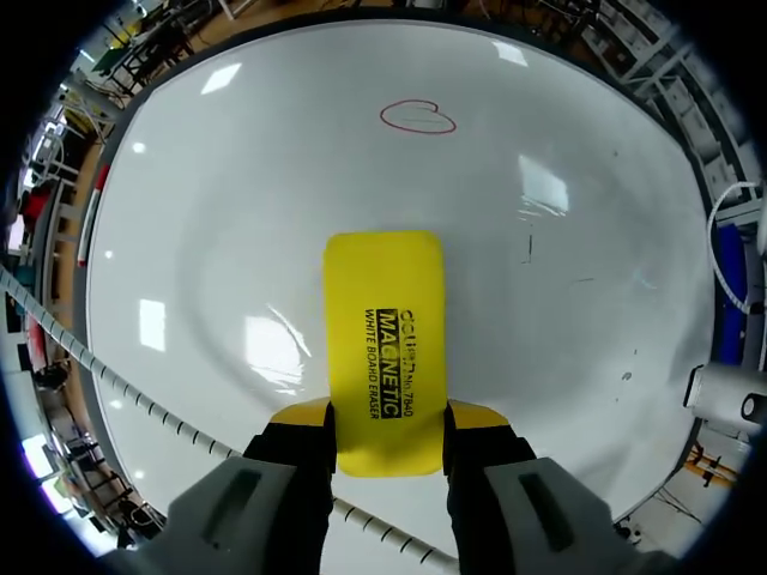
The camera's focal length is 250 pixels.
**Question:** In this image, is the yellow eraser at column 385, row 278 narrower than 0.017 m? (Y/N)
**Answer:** N

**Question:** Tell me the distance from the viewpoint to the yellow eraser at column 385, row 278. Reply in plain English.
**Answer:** The camera sees the yellow eraser at column 385, row 278 at a depth of 9.2 cm.

